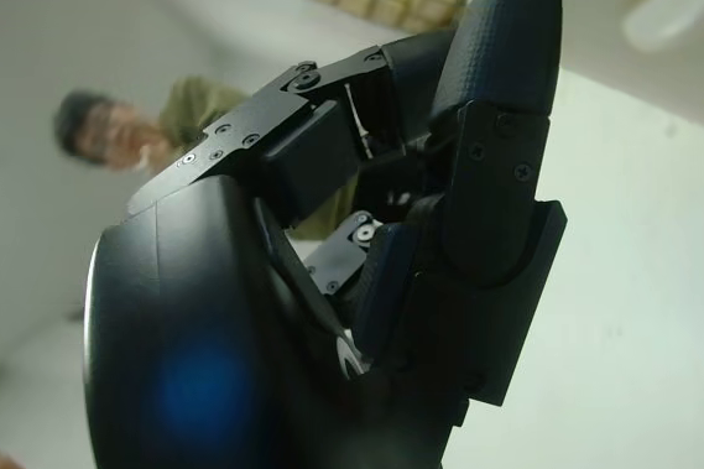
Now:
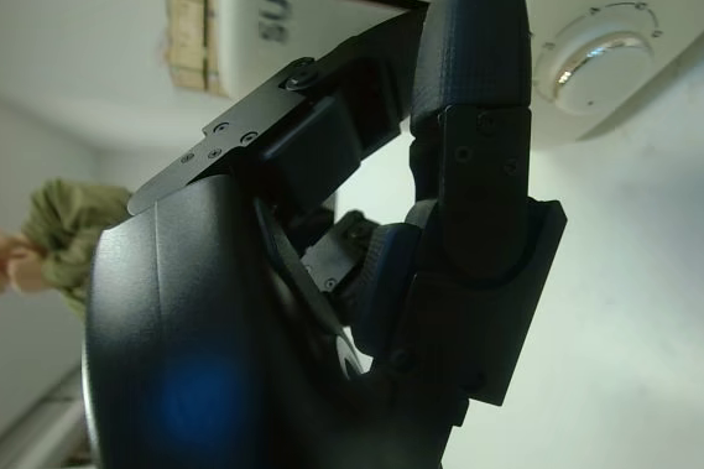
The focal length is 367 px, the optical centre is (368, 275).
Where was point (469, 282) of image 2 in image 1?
on the gripper
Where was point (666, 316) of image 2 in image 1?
out of view
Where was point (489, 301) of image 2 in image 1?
on the gripper
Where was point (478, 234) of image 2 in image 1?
on the gripper
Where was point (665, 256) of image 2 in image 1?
out of view
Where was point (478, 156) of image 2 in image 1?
on the gripper
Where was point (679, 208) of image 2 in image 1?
out of view
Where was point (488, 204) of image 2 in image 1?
on the gripper
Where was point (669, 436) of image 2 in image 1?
out of view
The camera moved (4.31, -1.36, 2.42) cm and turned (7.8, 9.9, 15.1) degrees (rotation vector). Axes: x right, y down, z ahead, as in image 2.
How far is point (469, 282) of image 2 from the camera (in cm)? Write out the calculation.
Same point in image 1: it moves with the camera, so can't triangulate
Estimated depth ≈ 5.6 cm
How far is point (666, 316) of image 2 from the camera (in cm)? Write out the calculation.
Same point in image 1: out of view, so can't triangulate
Estimated depth ≈ 13.3 cm
